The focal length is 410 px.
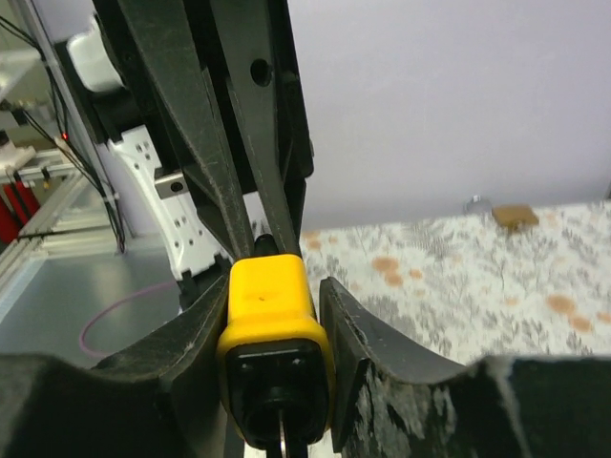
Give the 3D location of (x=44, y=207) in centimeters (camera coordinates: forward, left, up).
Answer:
(103.9, 68.6, 5.6)

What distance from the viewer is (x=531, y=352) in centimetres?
56.1

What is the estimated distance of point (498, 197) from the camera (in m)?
0.87

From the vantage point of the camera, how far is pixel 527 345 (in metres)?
0.57

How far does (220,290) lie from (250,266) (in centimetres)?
1.2

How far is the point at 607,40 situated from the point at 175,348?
87.2 centimetres

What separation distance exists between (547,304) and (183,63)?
0.65 metres

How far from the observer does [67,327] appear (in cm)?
67.4

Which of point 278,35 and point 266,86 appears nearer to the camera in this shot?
point 266,86

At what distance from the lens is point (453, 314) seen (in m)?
0.63

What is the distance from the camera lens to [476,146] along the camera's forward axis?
2.632ft

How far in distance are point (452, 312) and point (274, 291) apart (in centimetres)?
57.9

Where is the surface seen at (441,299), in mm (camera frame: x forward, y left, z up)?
(654, -211, -110)

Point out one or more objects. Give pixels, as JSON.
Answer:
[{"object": "thin metal key blade", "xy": [284, 442]}]

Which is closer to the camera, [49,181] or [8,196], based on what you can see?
[49,181]

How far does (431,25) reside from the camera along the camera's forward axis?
2.216 feet

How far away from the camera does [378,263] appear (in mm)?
735

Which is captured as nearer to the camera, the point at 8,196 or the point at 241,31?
the point at 241,31
